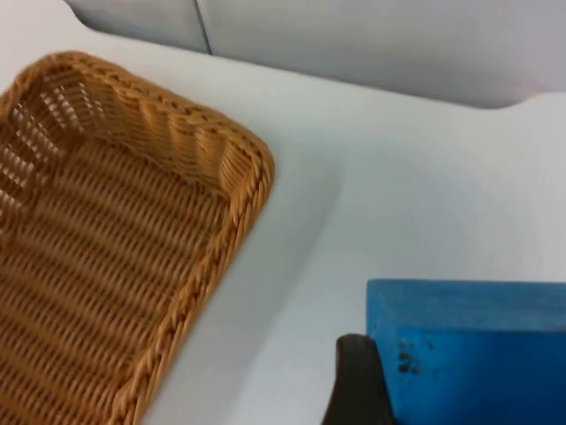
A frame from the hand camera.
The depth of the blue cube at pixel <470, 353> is 87 mm.
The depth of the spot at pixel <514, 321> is 93 mm.
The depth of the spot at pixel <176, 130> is 369 mm.
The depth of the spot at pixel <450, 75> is 434 mm.
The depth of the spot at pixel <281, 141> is 414 mm.
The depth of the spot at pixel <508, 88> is 428 mm.
